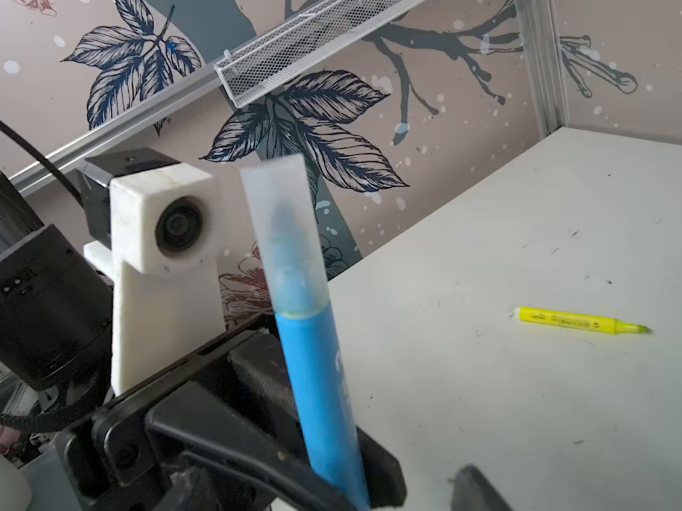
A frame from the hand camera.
**Estimate how far the yellow pen at (540, 316) sits to the left or right of the gripper tips.
1: 9.4 inches left 2: 9.4 inches right**
2

**Do you need to move left to be aligned with the blue pen at (275, 183)?
1: No 2: Yes**
2

**For the blue pen at (275, 183), give the up-or-down offset from the gripper's boresight in the wrist image.
1: 2.4 inches up 2: 2.4 inches down**
1

